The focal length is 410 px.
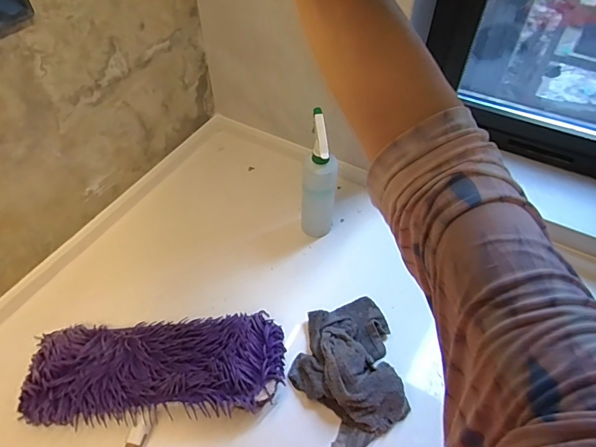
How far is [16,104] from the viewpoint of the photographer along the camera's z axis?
58.6 centimetres

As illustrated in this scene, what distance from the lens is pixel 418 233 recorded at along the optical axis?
0.282m

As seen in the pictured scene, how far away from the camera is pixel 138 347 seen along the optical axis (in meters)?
0.663

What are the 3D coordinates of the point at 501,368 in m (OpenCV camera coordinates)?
(0.104, 0.073, 0.223)

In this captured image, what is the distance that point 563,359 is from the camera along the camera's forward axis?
207 mm

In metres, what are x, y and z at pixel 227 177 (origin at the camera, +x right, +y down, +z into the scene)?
(-0.168, -0.112, 0.953)

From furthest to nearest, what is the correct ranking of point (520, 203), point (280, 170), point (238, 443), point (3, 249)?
point (280, 170)
point (3, 249)
point (238, 443)
point (520, 203)

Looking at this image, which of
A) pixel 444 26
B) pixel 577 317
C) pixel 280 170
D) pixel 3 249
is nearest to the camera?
pixel 577 317

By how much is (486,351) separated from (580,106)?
2701mm

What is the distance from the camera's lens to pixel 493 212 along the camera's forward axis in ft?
0.818

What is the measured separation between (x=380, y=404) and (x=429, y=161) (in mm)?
451

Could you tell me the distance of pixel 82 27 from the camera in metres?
0.616

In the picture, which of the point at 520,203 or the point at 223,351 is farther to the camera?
the point at 223,351

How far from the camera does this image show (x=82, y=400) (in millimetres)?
608

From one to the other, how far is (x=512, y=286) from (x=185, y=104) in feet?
2.765

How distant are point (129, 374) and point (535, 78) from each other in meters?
2.724

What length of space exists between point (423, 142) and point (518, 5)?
184.1 centimetres

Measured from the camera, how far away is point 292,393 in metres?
0.650

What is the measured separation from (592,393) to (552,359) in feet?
0.062

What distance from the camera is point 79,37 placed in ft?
2.030

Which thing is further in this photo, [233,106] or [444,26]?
[233,106]

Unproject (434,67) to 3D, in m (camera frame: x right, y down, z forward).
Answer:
(0.097, -0.112, 0.284)

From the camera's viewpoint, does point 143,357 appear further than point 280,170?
No
